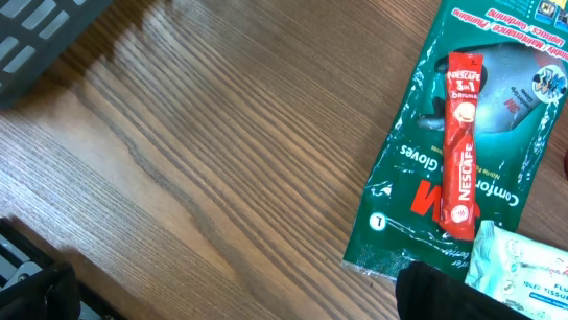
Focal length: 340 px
Does the right side of the frame lie nearer to the pale tissue pack than the left side does?
Yes.
To centre the pale tissue pack, which direction would be counterproductive to pan, right or left?
Left.
